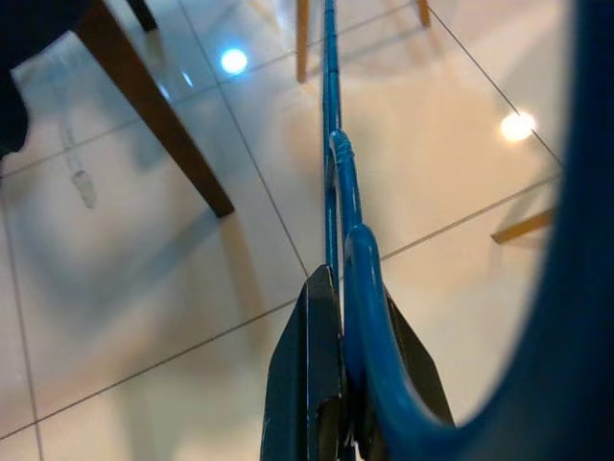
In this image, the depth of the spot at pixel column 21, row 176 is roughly 35.7 in.
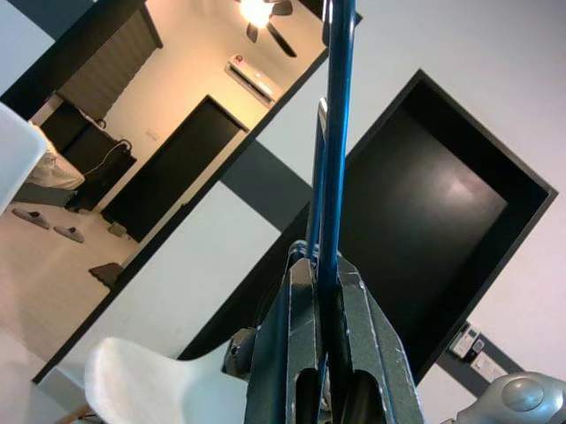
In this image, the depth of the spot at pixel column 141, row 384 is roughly 34.6 in.
